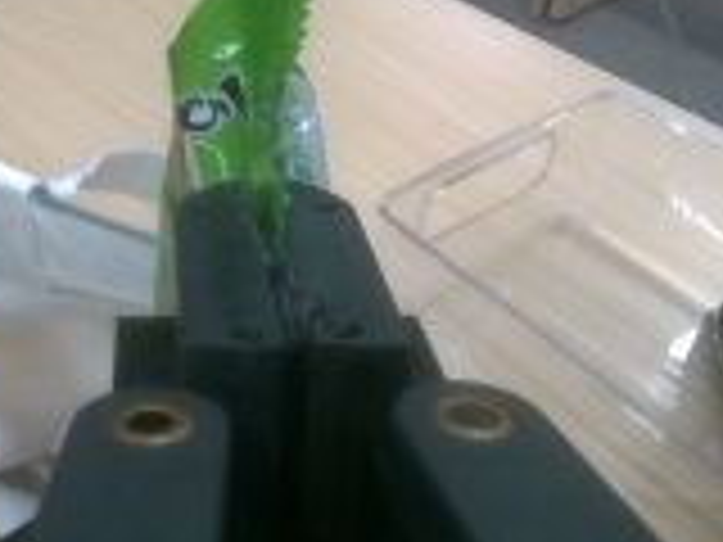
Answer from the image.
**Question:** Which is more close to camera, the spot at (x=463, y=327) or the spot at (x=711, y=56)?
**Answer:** The spot at (x=463, y=327)

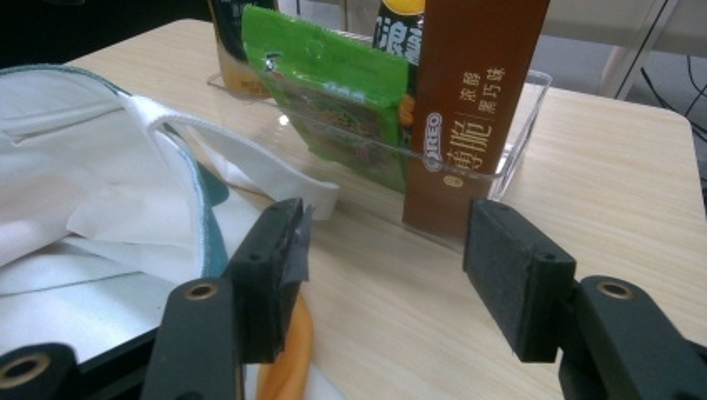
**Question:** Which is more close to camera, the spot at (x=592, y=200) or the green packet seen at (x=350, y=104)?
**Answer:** The green packet seen at (x=350, y=104)

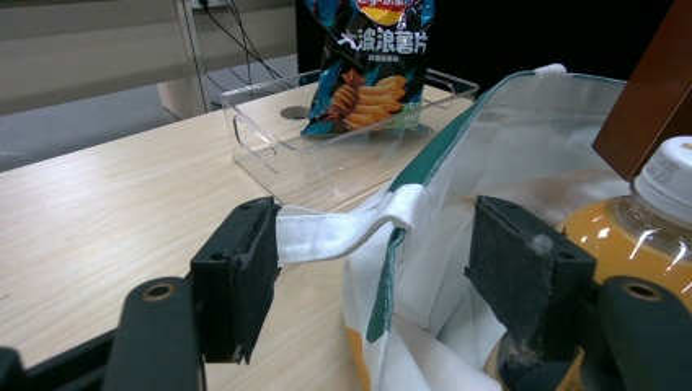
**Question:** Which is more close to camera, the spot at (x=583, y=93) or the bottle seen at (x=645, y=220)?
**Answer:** The bottle seen at (x=645, y=220)

